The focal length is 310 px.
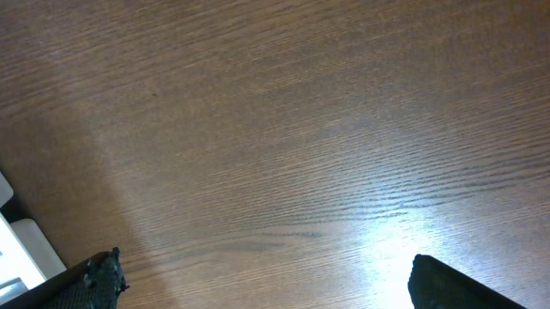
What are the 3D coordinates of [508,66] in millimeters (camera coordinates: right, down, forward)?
(174, -66, 233)

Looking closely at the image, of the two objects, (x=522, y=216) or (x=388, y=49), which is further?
(x=522, y=216)

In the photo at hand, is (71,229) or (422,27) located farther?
(71,229)

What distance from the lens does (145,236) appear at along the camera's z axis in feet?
0.889

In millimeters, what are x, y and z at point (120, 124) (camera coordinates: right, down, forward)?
(-125, -24, 241)

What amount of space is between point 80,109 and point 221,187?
130mm

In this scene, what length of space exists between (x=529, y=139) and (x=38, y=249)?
0.417 meters

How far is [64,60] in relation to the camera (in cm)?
22.6

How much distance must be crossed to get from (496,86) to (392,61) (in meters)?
0.083

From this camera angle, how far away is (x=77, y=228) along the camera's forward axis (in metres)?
0.268

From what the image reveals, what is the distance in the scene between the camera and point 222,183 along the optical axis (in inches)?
10.12

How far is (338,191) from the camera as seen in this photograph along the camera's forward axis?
261 millimetres

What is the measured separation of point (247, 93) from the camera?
0.236 metres

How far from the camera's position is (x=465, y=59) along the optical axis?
0.231 m

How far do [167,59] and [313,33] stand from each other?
11.1 centimetres

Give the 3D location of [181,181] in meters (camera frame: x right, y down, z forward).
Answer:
(-0.080, 0.023, 0.256)

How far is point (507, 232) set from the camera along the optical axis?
0.274 m

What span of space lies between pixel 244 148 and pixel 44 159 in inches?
6.72

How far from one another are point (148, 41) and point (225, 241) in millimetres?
178

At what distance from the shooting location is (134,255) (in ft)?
0.908

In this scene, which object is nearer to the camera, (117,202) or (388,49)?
(388,49)
